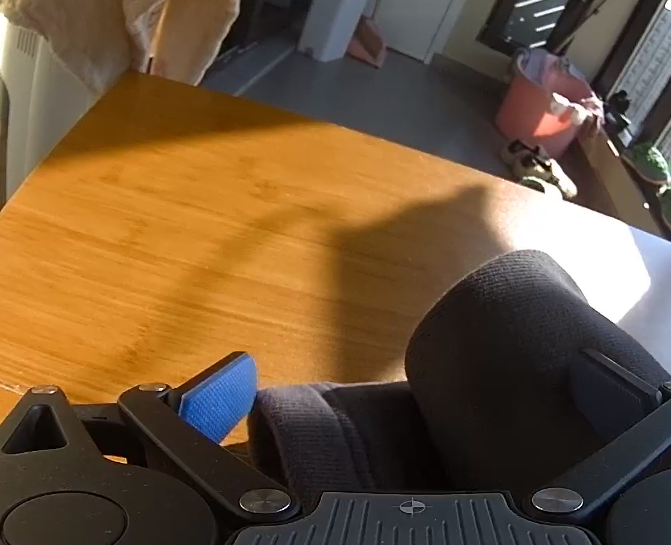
- I'd like to know how much farther the surface at <284, 6> is than the surface at <118, 171> from where the camera is. Report lengths in feet. Don't use digits.
- six feet
- Could you estimate how far the surface at <642, 17> is from the camera? Report lengths in feet. Don't use digits.
- six feet
- Compute the depth of the surface at <505, 112> in camera coordinates. Report lengths in feet. Don't use digits.
- seven feet
